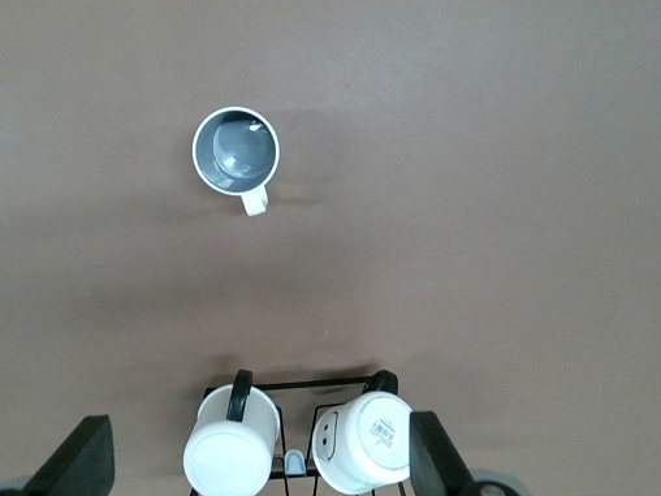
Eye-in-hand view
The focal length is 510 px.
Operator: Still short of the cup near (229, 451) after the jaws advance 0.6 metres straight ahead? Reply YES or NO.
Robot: NO
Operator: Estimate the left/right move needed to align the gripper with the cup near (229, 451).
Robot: From here, 0.049 metres left.
